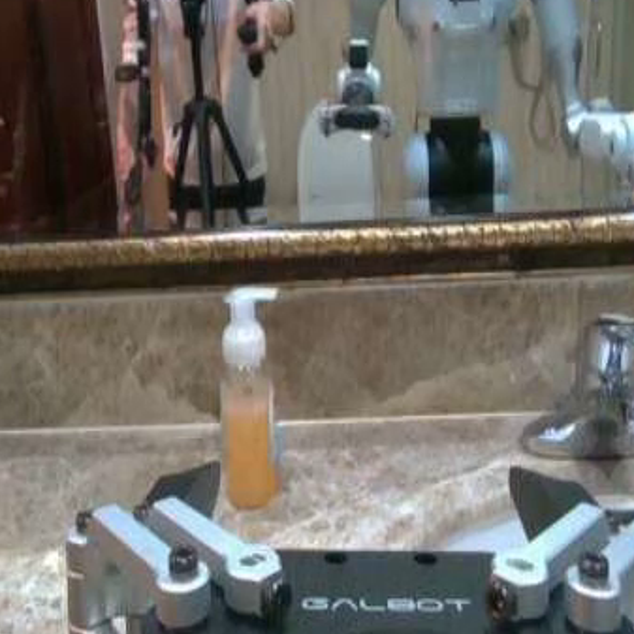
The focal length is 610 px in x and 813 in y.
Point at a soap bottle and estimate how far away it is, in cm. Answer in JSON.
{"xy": [245, 394], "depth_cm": 58.3}
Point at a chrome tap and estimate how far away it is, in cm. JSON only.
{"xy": [604, 418], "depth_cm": 60.4}
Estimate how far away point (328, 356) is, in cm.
69.8
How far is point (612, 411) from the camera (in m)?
0.595
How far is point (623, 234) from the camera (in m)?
0.653
